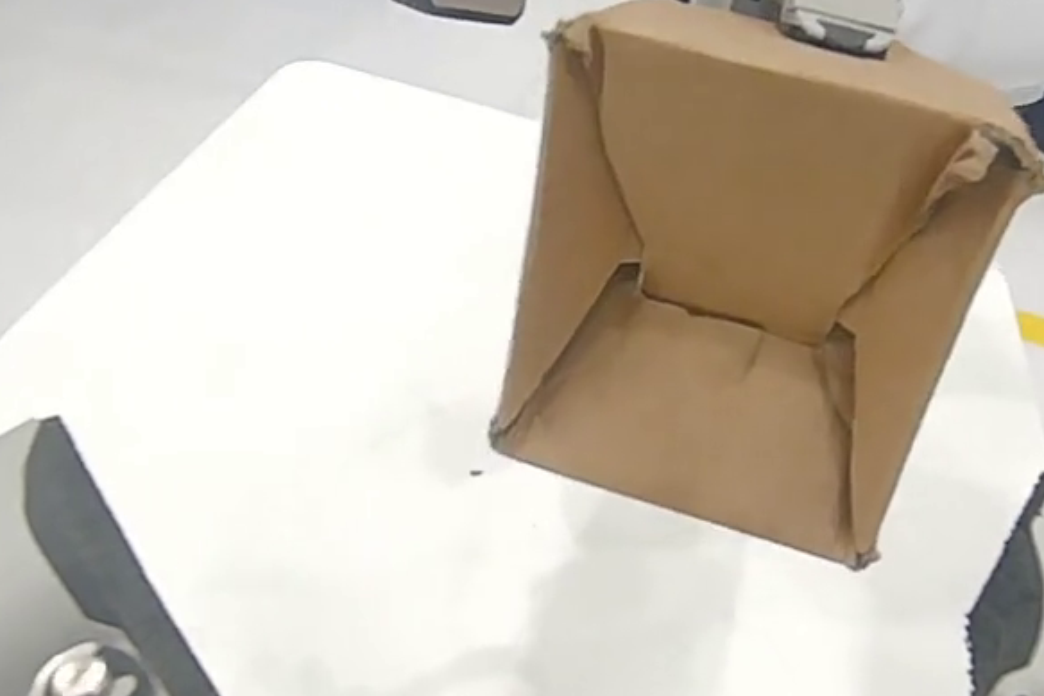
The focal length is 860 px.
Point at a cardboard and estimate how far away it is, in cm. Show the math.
Position in the image: (767, 226)
Endpoints: (536, 200), (956, 331)
Size in the image = √((956 − 536)² + (331 − 200)²) = 440 px
Actual size ≈ 7.3 cm
Distance from the camera = focal length × actual size ÷ size in the image = 860 × 7.3 ÷ 440 = 14.3 cm
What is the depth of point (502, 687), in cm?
36.6
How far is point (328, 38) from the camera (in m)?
1.952
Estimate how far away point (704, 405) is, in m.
0.169
